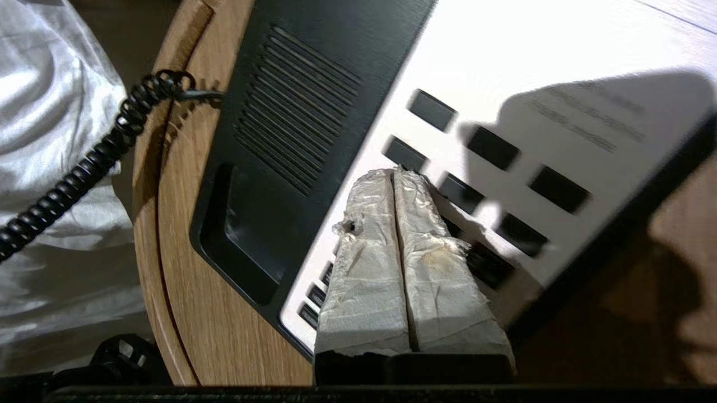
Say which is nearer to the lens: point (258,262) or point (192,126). point (258,262)
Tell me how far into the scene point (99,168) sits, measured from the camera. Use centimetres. 20.6 cm
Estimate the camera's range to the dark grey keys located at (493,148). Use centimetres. 10.7 cm
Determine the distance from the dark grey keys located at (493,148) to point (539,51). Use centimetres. 2.8 cm
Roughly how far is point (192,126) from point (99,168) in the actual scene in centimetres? 5.7 cm
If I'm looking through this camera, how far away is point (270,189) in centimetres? 15.6 cm
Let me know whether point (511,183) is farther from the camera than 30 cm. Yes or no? no
